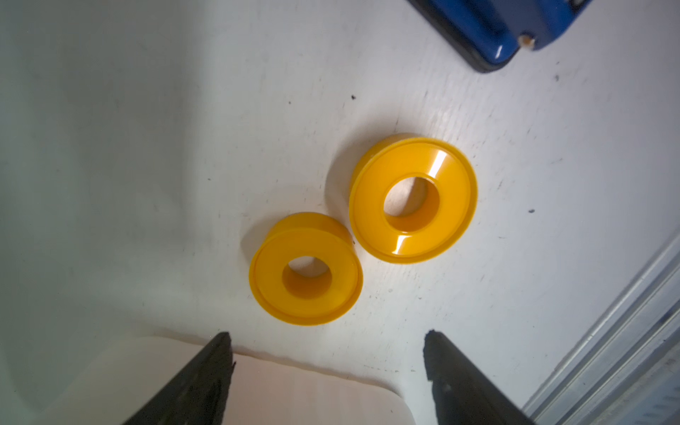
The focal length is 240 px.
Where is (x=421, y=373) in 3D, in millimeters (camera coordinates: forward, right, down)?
(176, 63, 113)

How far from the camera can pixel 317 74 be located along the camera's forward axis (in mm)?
99

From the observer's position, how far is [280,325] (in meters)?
0.153

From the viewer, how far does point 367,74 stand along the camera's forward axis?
10.0 cm

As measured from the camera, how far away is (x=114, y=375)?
12.0 cm

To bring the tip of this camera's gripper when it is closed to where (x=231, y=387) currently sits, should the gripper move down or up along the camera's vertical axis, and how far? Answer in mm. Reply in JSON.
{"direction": "down", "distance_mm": 43}

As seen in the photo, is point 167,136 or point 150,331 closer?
point 167,136

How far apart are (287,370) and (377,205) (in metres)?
0.122

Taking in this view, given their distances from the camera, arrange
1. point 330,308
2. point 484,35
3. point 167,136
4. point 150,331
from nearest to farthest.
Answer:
point 484,35, point 167,136, point 330,308, point 150,331

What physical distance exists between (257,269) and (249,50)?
90mm

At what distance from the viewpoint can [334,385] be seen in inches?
6.20

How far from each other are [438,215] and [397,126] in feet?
0.138

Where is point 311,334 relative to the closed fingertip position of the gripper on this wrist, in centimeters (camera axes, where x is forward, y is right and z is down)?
(6.2, -1.7, 2.7)

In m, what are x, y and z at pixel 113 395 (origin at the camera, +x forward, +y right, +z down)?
(0.111, -0.104, 0.081)

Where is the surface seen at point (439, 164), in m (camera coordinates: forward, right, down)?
(0.098, 0.042, -0.017)

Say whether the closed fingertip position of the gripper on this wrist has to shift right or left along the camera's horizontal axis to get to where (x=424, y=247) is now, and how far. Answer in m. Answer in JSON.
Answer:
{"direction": "right", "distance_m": 0.042}

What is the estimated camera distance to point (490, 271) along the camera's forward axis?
0.142 meters

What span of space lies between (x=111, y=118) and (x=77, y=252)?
0.254 feet

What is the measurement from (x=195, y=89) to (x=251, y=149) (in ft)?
0.103

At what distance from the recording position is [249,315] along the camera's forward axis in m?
0.149

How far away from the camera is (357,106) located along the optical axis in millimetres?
104

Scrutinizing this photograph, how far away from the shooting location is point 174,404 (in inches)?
2.45

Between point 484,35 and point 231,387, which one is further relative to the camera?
point 231,387

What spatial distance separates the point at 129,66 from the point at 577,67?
0.613 feet

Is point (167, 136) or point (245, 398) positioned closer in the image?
point (167, 136)

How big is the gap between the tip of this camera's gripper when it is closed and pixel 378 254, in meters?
0.041

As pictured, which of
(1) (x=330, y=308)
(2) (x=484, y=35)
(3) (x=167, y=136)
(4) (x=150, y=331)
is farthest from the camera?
(4) (x=150, y=331)
